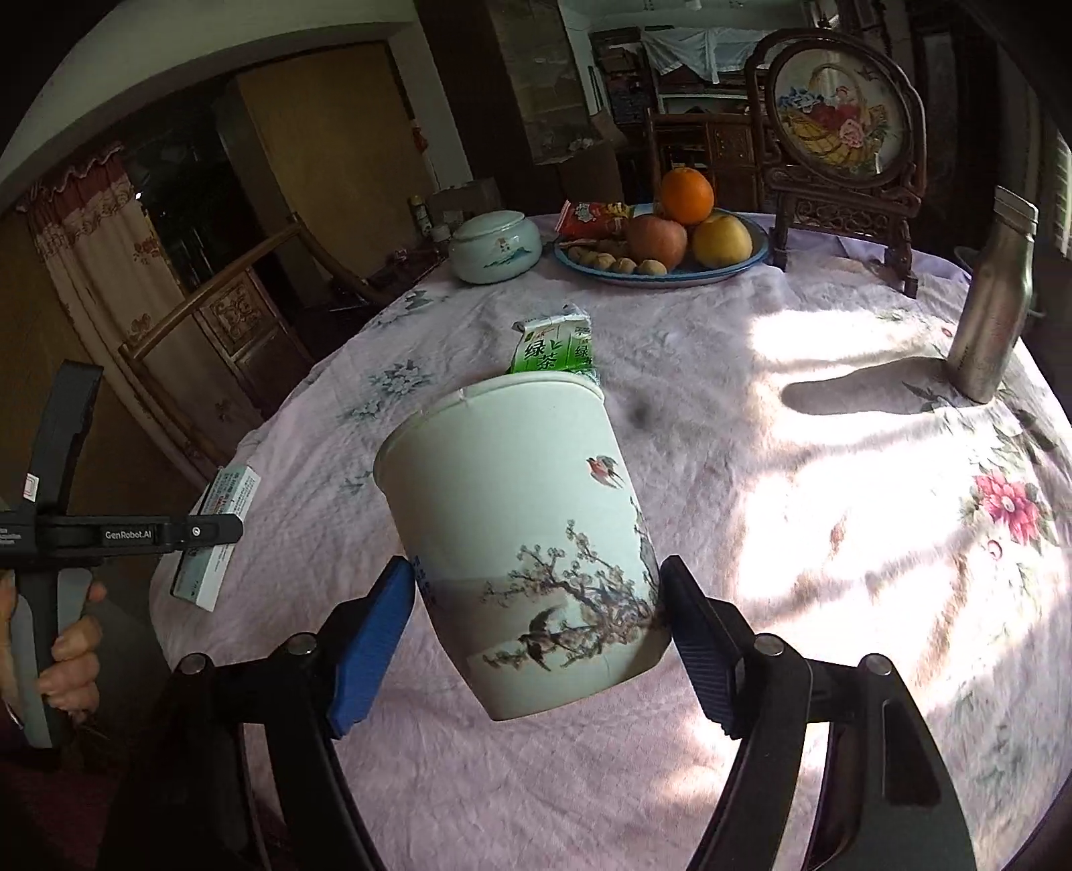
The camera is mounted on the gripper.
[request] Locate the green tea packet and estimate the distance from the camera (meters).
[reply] [553, 348], 0.347 m
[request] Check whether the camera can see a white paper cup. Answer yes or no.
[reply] yes
